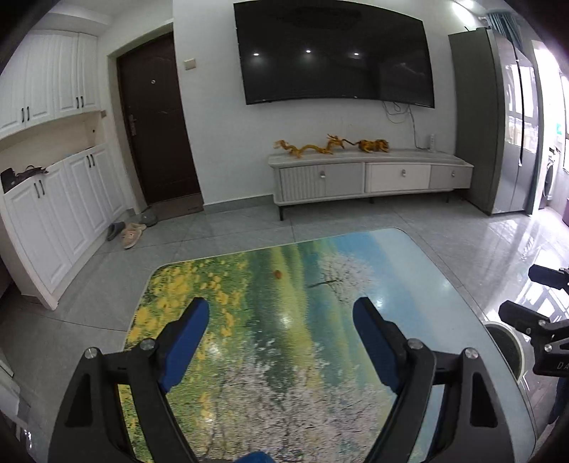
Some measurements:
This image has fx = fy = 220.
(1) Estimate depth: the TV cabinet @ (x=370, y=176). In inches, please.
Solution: 54.8 inches.
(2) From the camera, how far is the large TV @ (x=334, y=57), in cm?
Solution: 110.2 centimetres.
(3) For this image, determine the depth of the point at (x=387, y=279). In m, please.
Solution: 0.341 metres.
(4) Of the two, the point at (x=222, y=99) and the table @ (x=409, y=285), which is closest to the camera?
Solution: The table @ (x=409, y=285).
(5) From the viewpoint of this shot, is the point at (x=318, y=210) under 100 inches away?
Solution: Yes.
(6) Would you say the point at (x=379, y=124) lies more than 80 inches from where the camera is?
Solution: No.
